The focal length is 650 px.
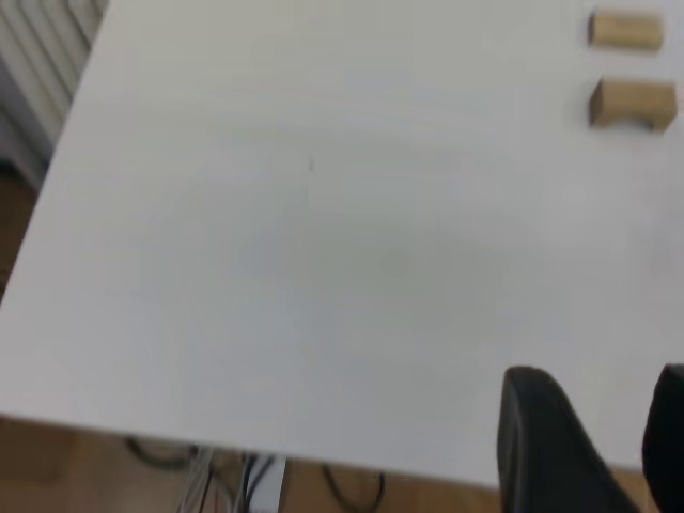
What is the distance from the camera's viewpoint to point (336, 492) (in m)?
1.383

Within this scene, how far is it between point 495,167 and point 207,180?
24.5 cm

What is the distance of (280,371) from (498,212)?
219 millimetres

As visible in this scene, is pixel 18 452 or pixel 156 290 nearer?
pixel 156 290

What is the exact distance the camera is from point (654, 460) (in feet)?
0.403

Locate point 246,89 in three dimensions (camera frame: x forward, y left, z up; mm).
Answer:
(596, 93, 159)

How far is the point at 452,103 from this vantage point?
22.97 inches

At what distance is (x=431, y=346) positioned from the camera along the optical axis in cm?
49.6

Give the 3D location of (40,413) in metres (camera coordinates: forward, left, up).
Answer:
(0.484, 0.226, -0.109)

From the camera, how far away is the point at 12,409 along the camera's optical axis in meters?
0.486

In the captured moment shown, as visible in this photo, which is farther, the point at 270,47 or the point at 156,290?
the point at 270,47

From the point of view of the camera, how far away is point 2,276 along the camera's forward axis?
1459mm

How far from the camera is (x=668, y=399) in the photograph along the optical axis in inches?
4.67

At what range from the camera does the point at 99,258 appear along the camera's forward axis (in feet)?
1.751

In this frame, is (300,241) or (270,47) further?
(270,47)

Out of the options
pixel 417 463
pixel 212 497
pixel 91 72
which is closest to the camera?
pixel 417 463

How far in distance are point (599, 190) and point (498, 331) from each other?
153 mm

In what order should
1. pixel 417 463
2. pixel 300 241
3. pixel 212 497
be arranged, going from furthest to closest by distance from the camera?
pixel 212 497
pixel 300 241
pixel 417 463

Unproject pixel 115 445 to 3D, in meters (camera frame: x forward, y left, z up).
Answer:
(1.452, 0.512, -0.398)

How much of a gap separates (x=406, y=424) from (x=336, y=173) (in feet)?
0.715

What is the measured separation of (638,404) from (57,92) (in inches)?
26.16

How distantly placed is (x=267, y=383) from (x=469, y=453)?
6.08 inches

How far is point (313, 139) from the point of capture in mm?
573
